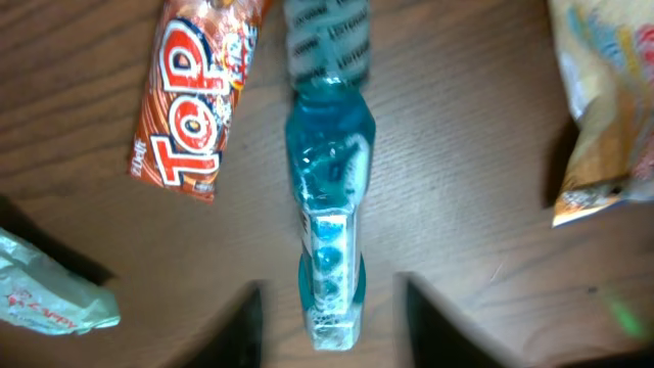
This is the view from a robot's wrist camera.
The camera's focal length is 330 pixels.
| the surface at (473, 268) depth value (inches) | 10.0 |
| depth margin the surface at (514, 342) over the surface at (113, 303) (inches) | 2.5 |
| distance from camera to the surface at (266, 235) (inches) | 9.2 |
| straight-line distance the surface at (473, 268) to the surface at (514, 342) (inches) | 4.9 |
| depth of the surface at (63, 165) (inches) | 7.9 |
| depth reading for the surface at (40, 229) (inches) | 9.0 |
